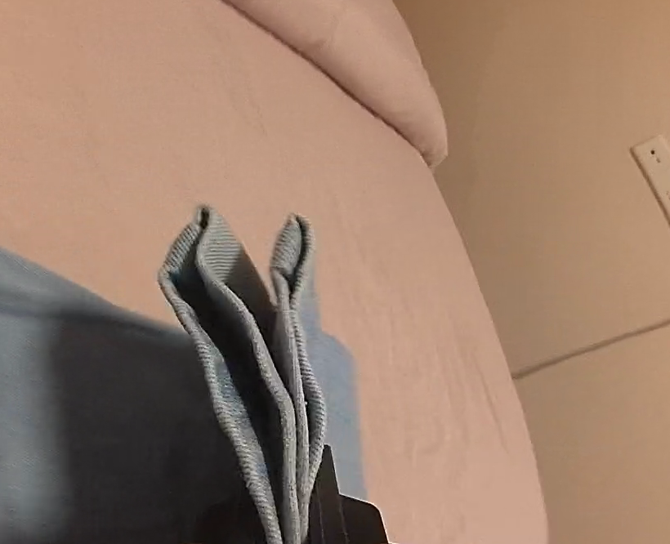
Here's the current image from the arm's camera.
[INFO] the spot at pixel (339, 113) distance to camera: 55 cm
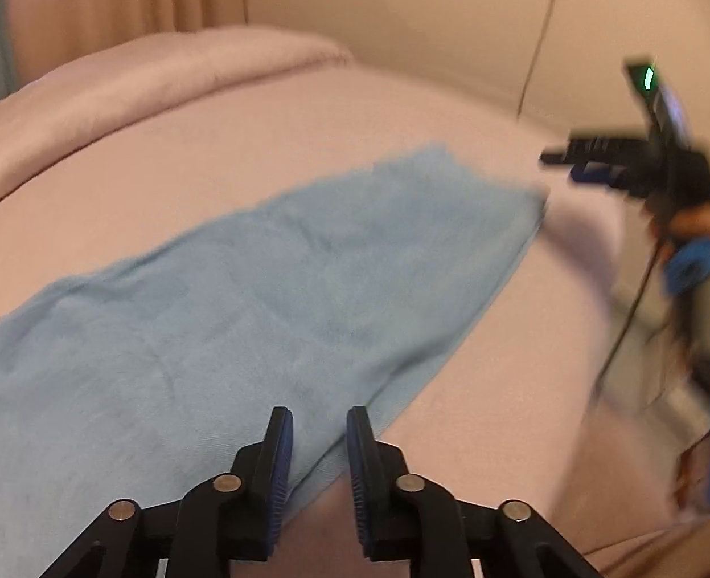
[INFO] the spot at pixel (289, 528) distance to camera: 12 cm
